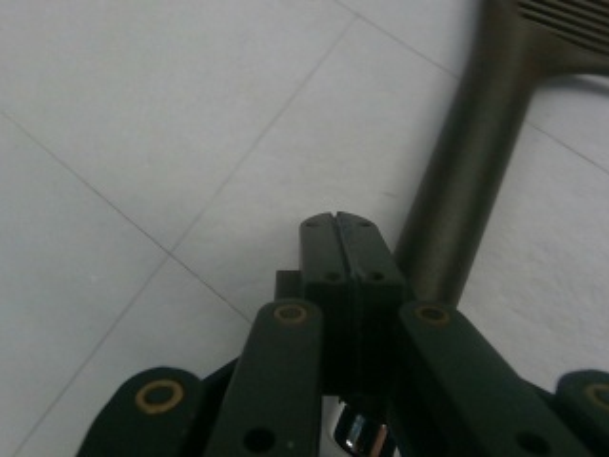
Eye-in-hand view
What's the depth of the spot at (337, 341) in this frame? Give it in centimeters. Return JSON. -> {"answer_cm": 7.5}
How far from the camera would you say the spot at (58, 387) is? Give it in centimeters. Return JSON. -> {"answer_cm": 12.4}
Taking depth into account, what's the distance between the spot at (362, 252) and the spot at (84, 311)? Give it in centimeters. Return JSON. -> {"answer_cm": 9.2}
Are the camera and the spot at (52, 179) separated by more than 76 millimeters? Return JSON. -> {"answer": true}
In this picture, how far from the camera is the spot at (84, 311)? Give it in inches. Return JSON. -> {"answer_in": 4.9}
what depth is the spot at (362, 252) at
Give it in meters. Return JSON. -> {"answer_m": 0.083}
